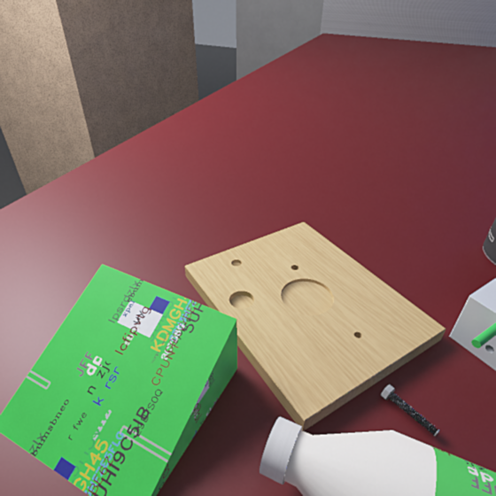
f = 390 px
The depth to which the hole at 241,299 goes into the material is 0.006 m.
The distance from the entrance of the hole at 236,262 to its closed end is 0.004 m.
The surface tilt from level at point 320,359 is 0°.
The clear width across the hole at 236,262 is 0.010 m.
